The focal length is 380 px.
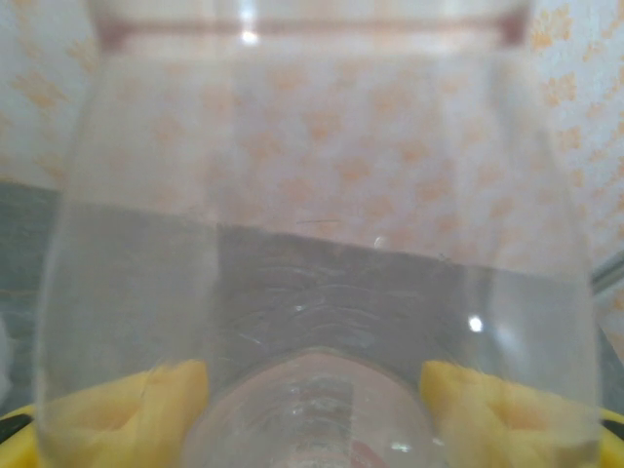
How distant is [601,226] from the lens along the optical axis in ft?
2.337

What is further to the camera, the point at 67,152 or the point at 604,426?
the point at 67,152

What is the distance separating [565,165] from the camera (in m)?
0.598

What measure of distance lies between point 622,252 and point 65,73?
1013mm

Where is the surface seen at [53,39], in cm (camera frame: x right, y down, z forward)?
(-29.0, -22.3, 43.4)

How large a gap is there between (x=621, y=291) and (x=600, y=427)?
96.0 centimetres

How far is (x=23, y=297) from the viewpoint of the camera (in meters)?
0.470

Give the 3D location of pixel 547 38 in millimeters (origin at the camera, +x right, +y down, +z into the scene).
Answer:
(285, -233, 451)

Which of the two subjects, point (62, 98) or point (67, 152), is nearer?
point (62, 98)

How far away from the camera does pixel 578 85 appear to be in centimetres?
49.7

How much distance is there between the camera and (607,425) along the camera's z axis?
0.061 metres

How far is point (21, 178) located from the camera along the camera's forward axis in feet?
1.881

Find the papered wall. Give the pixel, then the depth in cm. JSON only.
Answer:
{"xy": [585, 58], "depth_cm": 47.1}

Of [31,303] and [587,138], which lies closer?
[31,303]

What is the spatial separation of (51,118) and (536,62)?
24.83 inches

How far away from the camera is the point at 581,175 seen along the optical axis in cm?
61.6

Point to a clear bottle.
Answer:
[322, 245]

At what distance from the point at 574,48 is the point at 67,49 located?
0.603m

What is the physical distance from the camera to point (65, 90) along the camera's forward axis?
47.8cm
